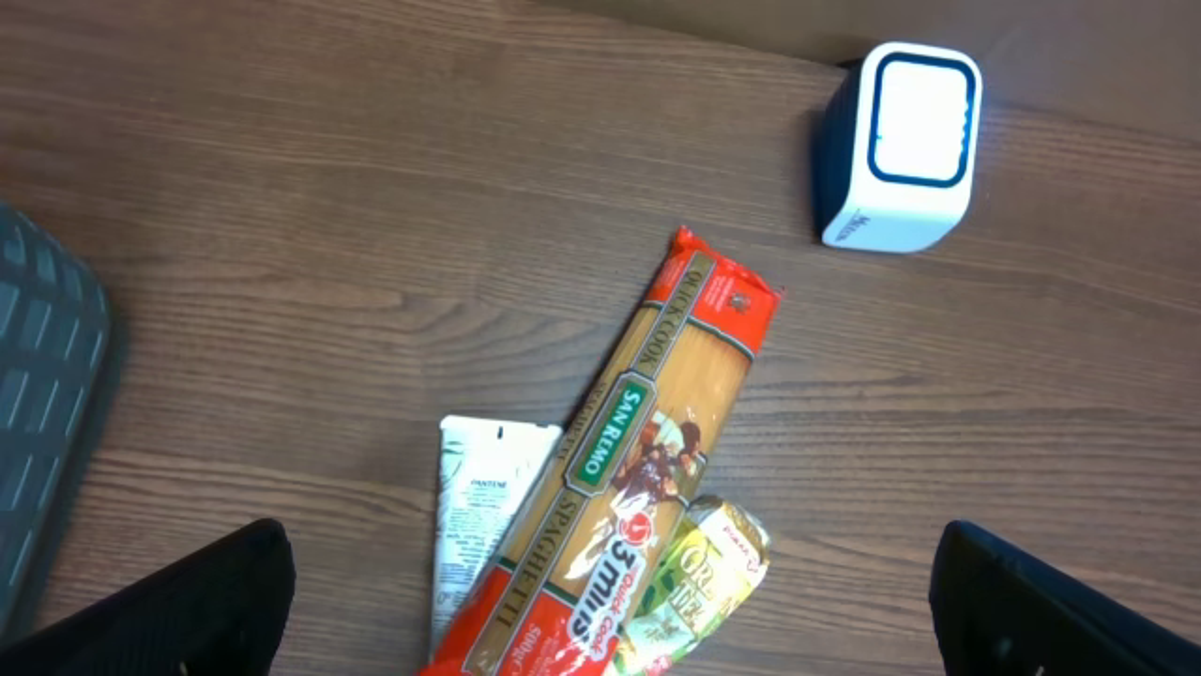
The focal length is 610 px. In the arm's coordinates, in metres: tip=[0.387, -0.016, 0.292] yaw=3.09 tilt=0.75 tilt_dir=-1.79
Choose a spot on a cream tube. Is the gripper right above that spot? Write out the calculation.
Cream tube: pixel (494, 449)
Going straight down, the gripper lands at: (528, 524)
Error right in the image ≈ -0.020 m
Error up in the image ≈ 0.043 m
Image right, in the arm's axes = (cos(yaw), sin(yaw)) = (cos(3.09), sin(3.09)) = (-0.999, 0.052)
Image up, in the arm's axes = (-sin(yaw), cos(yaw)) = (-0.052, -0.999)
Move = error right * image right + error up * image up = -0.020 * (-0.999, 0.052) + 0.043 * (-0.052, -0.999) = (0.018, -0.044) m
Goal = tip + move = (0.387, -0.016) + (0.018, -0.044) = (0.405, -0.060) m
Distance to move = sqrt(0.018^2 + (-0.044)^2) = 0.048 m
Lined up (within 0.02 m)? 0.048 >= 0.02, so no
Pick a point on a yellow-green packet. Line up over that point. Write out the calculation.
Yellow-green packet: pixel (710, 571)
Going straight down, the gripper lands at: (528, 524)
Error right in the image ≈ 0.103 m
Error up in the image ≈ -0.024 m
Image right, in the arm's axes = (cos(yaw), sin(yaw)) = (cos(3.09), sin(3.09)) = (-0.999, 0.052)
Image up, in the arm's axes = (-sin(yaw), cos(yaw)) = (-0.052, -0.999)
Move = error right * image right + error up * image up = 0.103 * (-0.999, 0.052) + (-0.024) * (-0.052, -0.999) = (-0.102, 0.029) m
Goal = tip + move = (0.387, -0.016) + (-0.102, 0.029) = (0.285, 0.013) m
Distance to move = sqrt((-0.102)^2 + 0.029^2) = 0.106 m
Lined up before the move (within 0.02 m)? 0.106 >= 0.02, so no
